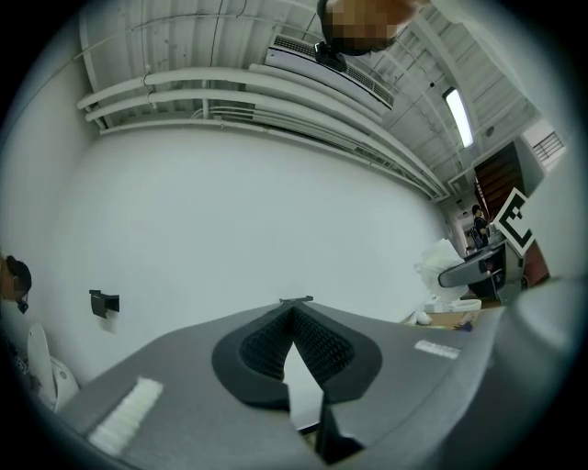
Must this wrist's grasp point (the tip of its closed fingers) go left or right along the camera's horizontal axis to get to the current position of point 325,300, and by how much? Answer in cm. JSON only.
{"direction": "right", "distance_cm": 20.0}

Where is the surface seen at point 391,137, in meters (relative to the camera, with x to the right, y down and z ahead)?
(1.239, -1.227, 1.334)

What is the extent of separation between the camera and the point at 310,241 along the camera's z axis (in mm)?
964

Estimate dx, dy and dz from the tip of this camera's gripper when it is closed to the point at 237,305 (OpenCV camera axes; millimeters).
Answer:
(-320, 343, 568)

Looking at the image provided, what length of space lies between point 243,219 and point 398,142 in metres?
2.114

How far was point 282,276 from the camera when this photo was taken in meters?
0.815

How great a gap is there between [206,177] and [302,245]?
0.851 m

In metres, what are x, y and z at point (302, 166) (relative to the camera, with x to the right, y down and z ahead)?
(0.077, -0.623, 1.213)

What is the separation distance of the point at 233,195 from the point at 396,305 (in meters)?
1.685

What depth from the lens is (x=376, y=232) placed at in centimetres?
125.7

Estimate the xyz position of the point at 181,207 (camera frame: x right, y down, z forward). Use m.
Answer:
(-0.725, -0.163, 0.737)

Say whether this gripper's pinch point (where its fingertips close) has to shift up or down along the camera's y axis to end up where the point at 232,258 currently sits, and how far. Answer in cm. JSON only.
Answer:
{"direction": "down", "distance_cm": 9.2}

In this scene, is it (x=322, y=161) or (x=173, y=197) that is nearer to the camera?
(x=173, y=197)

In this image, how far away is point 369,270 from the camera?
41.97 inches

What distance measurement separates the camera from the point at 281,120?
45.52 inches

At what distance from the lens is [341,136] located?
1348 mm

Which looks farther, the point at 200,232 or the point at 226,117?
the point at 226,117

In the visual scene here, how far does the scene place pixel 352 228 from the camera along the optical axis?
3.786 ft

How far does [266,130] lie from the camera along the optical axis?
114.2 centimetres

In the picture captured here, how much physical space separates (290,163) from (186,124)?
1182 mm

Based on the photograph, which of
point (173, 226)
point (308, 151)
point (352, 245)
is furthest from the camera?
point (308, 151)

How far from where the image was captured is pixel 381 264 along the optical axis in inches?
44.84

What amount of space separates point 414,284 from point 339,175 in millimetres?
1512

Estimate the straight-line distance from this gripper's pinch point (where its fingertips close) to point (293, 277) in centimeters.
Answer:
76.0

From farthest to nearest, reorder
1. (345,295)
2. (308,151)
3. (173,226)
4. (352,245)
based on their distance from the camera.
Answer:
(308,151)
(352,245)
(345,295)
(173,226)

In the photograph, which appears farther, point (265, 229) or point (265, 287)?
point (265, 229)

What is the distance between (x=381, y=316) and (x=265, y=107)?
7.014ft
